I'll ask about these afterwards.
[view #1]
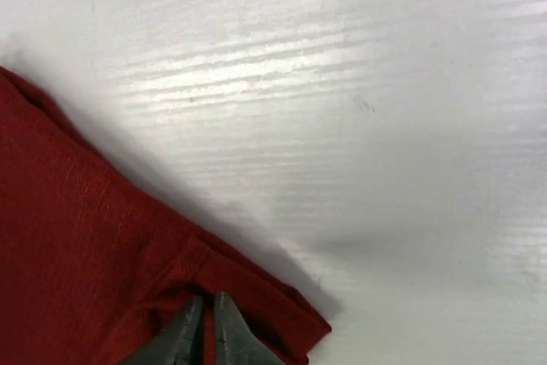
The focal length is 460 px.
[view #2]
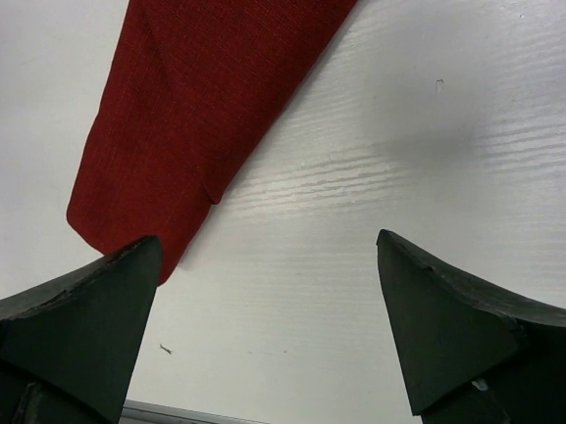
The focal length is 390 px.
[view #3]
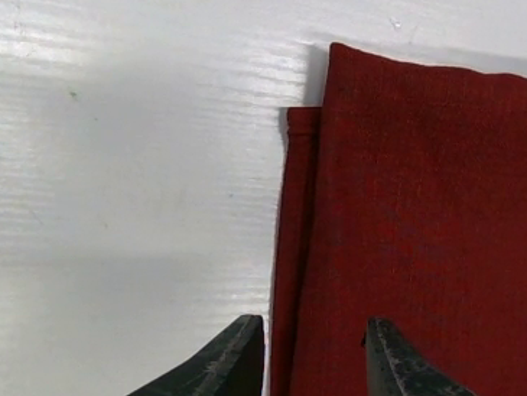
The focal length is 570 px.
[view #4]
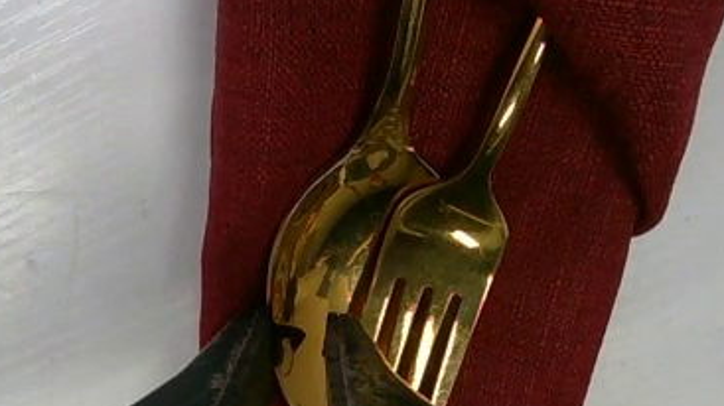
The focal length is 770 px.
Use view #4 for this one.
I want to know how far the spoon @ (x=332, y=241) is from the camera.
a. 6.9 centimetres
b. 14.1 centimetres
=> b
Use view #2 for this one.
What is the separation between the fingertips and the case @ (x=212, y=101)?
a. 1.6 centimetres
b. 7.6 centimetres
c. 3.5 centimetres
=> b
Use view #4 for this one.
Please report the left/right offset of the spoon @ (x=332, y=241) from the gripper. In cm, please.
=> 0.7 centimetres to the right.
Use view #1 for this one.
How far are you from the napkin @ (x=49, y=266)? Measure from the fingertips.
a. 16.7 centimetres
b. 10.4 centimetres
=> b
